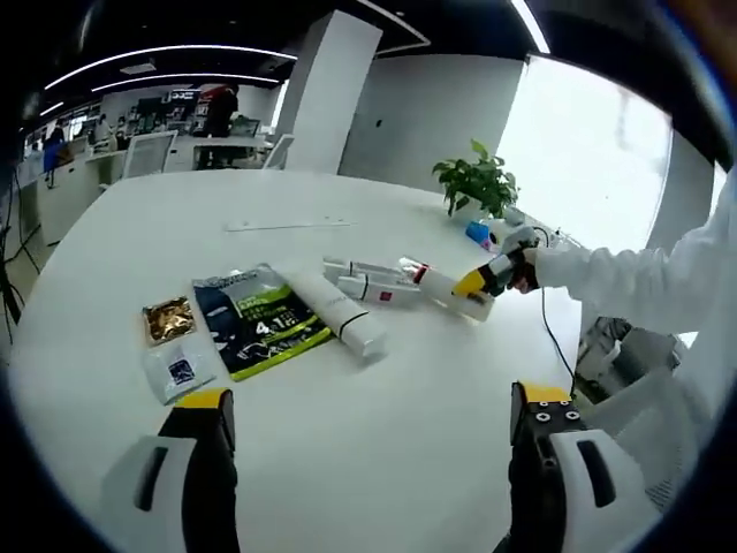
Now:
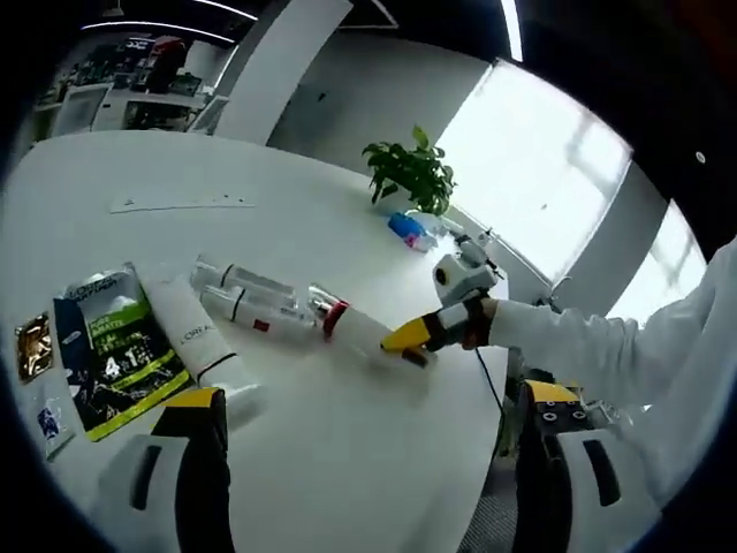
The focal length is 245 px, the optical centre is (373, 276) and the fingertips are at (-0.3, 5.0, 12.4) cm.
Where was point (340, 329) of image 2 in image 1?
[425, 287]
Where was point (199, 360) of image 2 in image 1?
[340, 318]
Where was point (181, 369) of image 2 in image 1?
[323, 327]
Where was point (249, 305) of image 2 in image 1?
[374, 283]
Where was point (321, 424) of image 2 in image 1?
[431, 361]
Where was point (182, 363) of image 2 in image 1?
[324, 323]
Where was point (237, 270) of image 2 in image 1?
[357, 264]
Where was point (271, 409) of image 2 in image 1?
[394, 350]
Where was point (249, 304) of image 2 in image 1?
[373, 283]
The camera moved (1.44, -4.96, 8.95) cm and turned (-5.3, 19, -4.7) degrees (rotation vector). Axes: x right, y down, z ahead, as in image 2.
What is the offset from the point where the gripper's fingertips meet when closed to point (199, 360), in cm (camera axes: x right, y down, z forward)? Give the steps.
Same point in image 1: (340, 318)
Lens distortion: too large to triangulate
Depth ≈ 14.1 cm
Right of the camera ≈ -13.0 cm
Down from the camera ≈ 6.2 cm
From the fingertips = (right, down, depth) - fingertips = (-13.0, 6.2, 14.1) - (-0.3, 5.0, 12.4) = (-12.7, 1.2, 1.7) cm
Between the fingers? no
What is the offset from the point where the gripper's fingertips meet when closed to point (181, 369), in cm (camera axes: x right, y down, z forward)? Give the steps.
Same point in image 1: (323, 327)
Lens distortion: too large to triangulate
Depth ≈ 14.0 cm
Right of the camera ≈ -15.4 cm
Down from the camera ≈ 7.4 cm
From the fingertips = (right, down, depth) - fingertips = (-15.4, 7.4, 14.0) - (-0.3, 5.0, 12.4) = (-15.1, 2.4, 1.6) cm
Between the fingers? no
